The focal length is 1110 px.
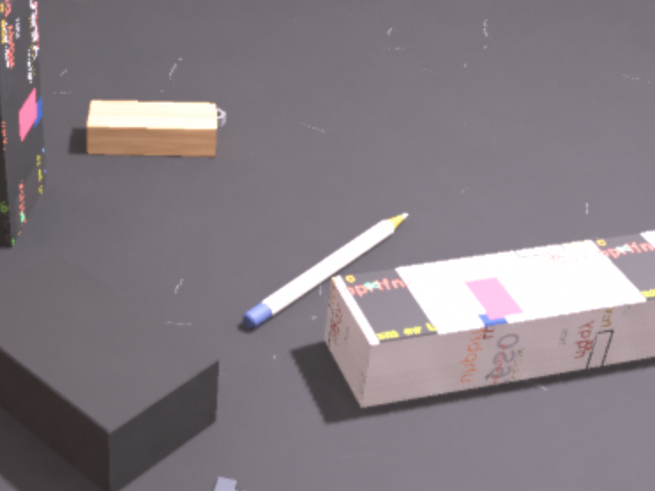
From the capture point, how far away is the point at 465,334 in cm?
49.8

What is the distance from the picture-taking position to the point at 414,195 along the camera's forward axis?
0.653 m

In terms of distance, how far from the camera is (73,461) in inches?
17.86

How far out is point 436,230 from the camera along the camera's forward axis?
2.052 ft

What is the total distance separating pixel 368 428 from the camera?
0.494 m

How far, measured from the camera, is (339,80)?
30.06 inches

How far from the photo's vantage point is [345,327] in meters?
0.509

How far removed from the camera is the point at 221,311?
549mm
